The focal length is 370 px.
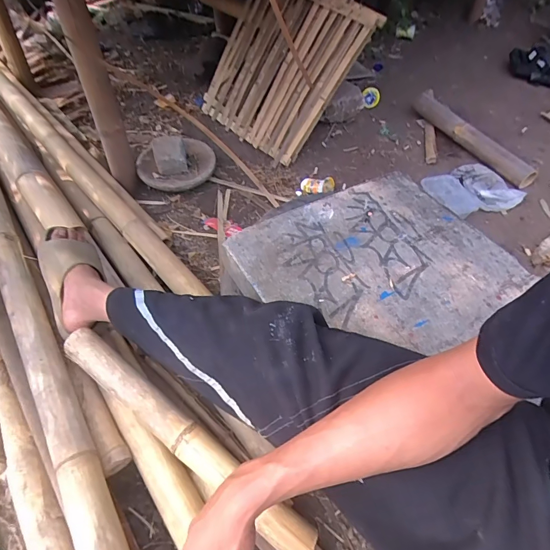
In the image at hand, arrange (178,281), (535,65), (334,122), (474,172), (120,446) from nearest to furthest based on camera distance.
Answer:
1. (120,446)
2. (178,281)
3. (474,172)
4. (334,122)
5. (535,65)

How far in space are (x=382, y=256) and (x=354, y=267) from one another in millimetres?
59

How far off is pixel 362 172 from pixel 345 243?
2.220 feet

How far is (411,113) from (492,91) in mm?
346

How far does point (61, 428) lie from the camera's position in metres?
0.575

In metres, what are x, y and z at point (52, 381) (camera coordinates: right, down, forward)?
(-0.374, 0.179, 0.621)

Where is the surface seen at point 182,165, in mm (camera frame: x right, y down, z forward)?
(-292, -345, 1163)

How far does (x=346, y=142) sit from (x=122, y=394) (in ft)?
3.648

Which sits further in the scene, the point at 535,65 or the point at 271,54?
the point at 535,65

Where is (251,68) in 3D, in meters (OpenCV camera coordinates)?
(-0.084, -0.736, 1.319)

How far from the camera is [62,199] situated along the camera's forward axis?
0.957 metres

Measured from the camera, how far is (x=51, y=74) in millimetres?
1647

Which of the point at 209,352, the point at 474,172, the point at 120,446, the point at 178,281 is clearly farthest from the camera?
the point at 474,172

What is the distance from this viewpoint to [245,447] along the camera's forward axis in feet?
2.254

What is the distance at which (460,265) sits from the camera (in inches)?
25.44

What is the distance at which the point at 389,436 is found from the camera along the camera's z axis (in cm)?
33.6

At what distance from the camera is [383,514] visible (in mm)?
392

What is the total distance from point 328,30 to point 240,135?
44.1cm

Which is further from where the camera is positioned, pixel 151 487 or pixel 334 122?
pixel 334 122

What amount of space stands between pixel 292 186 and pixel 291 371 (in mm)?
883

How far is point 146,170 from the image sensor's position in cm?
117.5

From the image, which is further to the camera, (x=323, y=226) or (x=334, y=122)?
(x=334, y=122)

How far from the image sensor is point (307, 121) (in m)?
1.174
